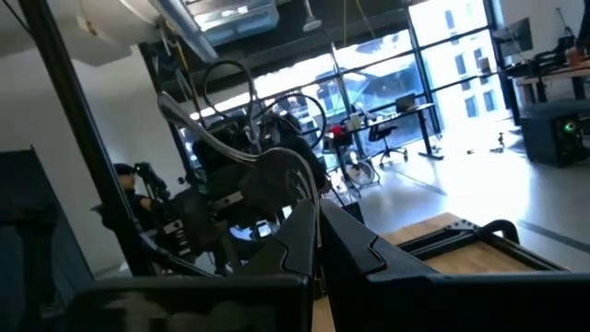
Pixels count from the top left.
For the surface at column 444, row 130 versus the surface at column 36, row 103, closer to the camera is the surface at column 36, row 103.
The estimated depth of the surface at column 486, row 160 from the camera is 3.56 metres.
The surface at column 513, row 225 sits 0.64 metres from the camera.
Of the two, the surface at column 480, row 95 and the surface at column 69, row 218, the farther is the surface at column 480, row 95.
Relative to the camera, the surface at column 359, row 124 sits at a depth of 4.37 metres.
The distance separating the surface at column 359, row 124 and the surface at column 36, row 103 is roughly 3.94 metres.
